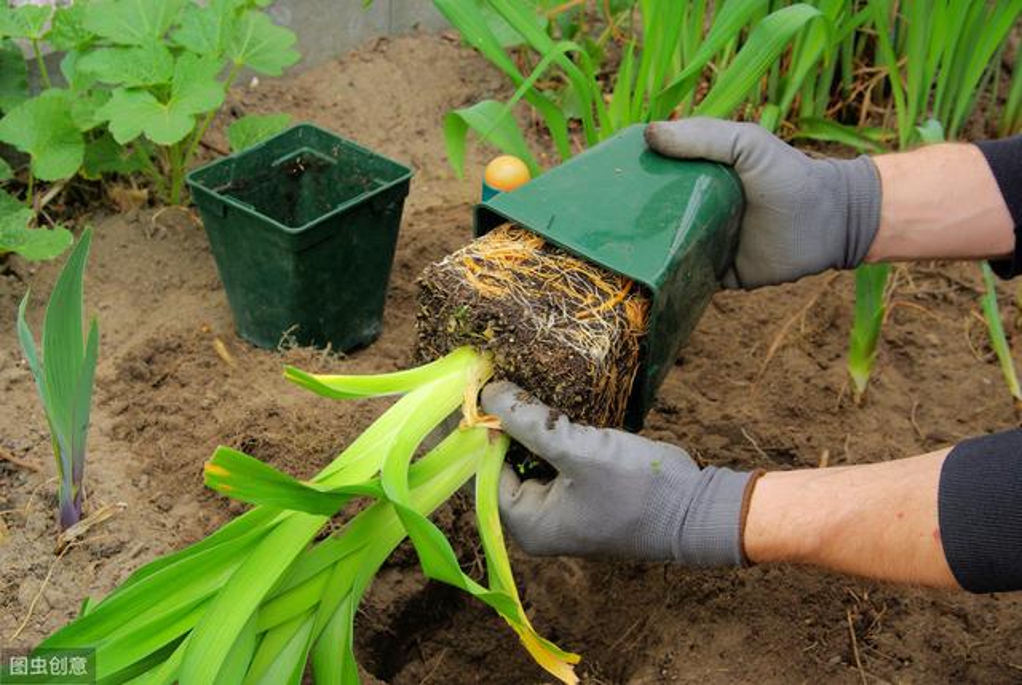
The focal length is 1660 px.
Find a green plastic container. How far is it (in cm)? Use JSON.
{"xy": [637, 233], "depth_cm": 98.6}
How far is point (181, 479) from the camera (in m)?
1.086
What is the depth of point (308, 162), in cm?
126.4
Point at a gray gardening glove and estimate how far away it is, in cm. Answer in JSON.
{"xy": [613, 490], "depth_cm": 93.6}
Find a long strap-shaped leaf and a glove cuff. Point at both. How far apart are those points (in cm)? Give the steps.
Long strap-shaped leaf: at (302, 534), depth: about 88.9 cm
Glove cuff: at (859, 206), depth: about 110.2 cm
Gap across the image: about 39.3 cm
Depth gap = 110.2 - 88.9 = 21.3 cm
Straight-line distance = sqrt(gap across the image^2 + depth gap^2) = sqrt(39.3^2 + 21.3^2) = 44.7 cm
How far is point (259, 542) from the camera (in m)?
0.885
